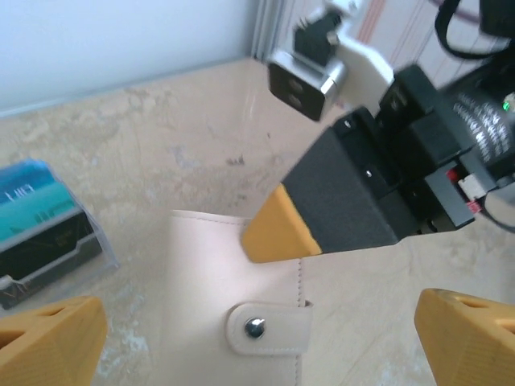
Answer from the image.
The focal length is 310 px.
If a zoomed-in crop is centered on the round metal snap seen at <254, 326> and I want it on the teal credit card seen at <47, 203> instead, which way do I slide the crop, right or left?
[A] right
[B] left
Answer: B
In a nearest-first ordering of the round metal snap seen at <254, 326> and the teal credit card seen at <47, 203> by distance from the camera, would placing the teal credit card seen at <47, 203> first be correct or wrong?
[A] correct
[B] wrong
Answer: B
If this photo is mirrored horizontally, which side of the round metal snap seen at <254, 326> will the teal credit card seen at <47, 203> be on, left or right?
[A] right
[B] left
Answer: A
